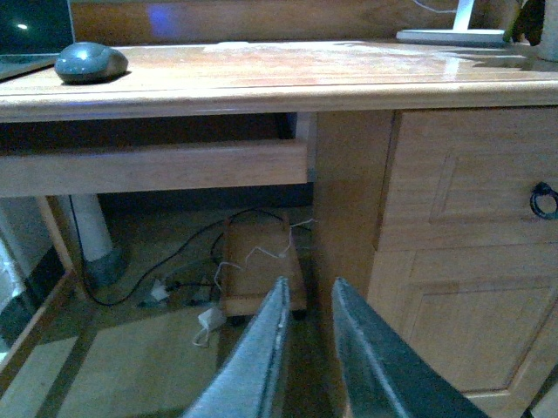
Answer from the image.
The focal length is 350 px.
<question>Calculate the distance from the spot at 389,291 to the drawer cabinet seen at 462,236. Answer in m. Just the number.</question>
<answer>0.131</answer>
<question>Identify whichever of the spot at 93,266 and the drawer cabinet seen at 462,236 lies farther from the camera.</question>
<answer>spot at 93,266</answer>
<question>Between the spot at 389,291 and the spot at 233,360, which is nearer the lens?</question>
<answer>spot at 233,360</answer>
<question>How far from the camera would you say the spot at 265,63 is, in m? Just the number.</question>
<answer>0.488</answer>
<question>Depth to the spot at 433,112, please. Answer in m. Just the number.</question>
<answer>0.371</answer>
<question>Report the depth value at the spot at 401,225. Answer in m. Just the number.</question>
<answer>0.456</answer>
<question>need distance the spot at 401,225 to the spot at 265,63
Answer in m. Just the number.</question>
<answer>0.292</answer>
